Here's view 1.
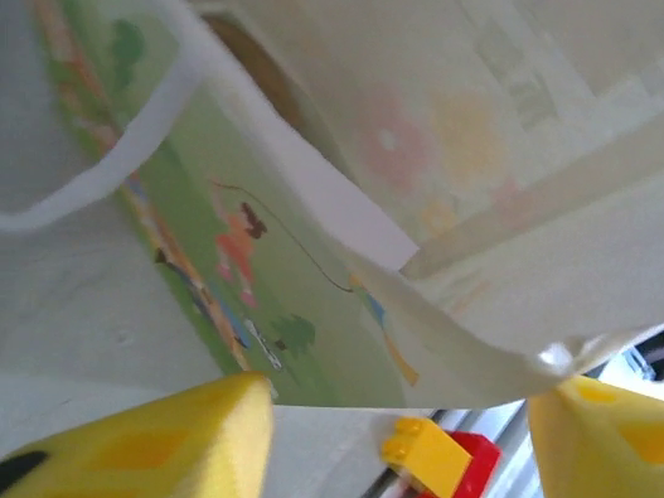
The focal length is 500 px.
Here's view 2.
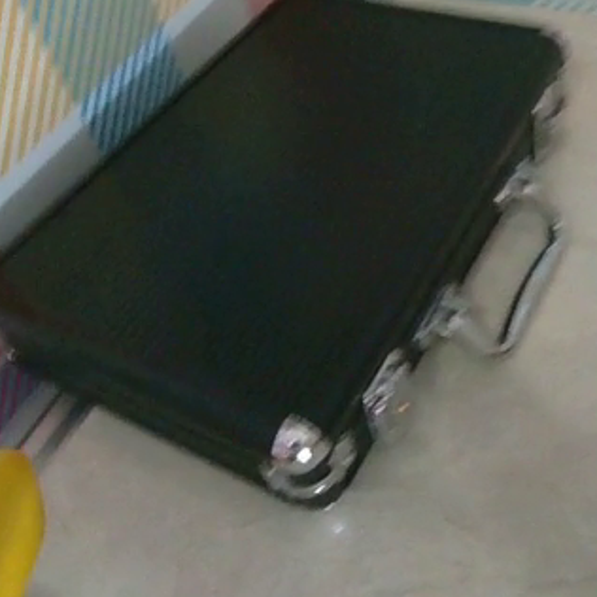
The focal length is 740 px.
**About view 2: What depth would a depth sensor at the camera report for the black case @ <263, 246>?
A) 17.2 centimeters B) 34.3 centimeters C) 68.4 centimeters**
B

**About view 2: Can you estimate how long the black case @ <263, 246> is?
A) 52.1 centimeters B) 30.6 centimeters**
B

